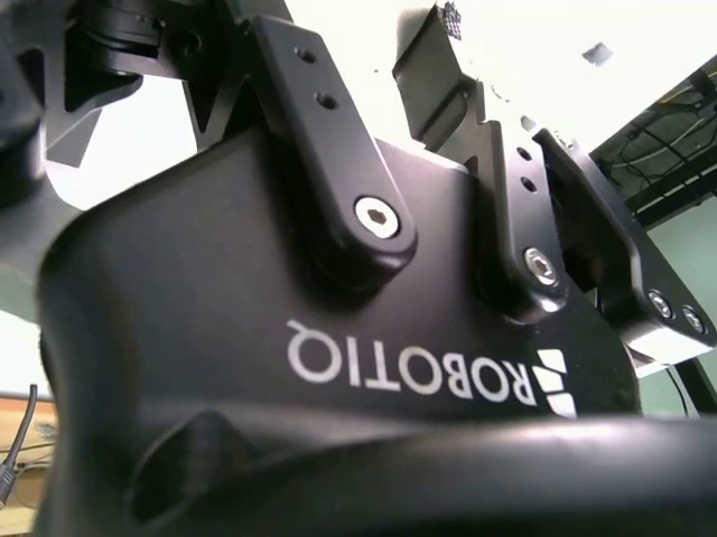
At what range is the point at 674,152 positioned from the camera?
1.36 metres

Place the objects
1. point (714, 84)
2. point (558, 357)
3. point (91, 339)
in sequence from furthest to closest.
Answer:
point (714, 84) → point (558, 357) → point (91, 339)

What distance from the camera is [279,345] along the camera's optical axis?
6.3cm

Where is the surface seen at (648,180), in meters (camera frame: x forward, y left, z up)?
(1.490, -0.992, 0.293)

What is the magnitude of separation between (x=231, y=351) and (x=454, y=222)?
0.06 meters

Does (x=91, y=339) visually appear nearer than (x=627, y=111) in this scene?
Yes

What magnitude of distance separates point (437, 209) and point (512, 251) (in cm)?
1.8

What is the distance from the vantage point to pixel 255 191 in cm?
7.7

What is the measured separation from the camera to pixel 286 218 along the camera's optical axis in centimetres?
7.6

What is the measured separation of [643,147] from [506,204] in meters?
1.60

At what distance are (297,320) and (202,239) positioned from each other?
19 mm

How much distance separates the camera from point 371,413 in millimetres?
63

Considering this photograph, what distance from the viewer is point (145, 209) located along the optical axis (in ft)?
0.21

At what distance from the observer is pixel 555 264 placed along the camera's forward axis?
9.3 centimetres

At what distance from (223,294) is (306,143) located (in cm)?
3.2

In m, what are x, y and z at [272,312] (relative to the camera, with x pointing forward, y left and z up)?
(0.065, 0.012, -0.007)

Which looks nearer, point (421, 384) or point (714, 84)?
point (421, 384)

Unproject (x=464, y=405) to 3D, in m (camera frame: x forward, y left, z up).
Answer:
(0.071, -0.017, -0.022)

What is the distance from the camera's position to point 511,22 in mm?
151

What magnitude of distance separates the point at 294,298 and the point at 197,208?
0.02m

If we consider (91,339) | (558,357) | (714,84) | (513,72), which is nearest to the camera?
(91,339)

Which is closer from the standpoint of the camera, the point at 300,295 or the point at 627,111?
the point at 300,295

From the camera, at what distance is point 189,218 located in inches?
2.68
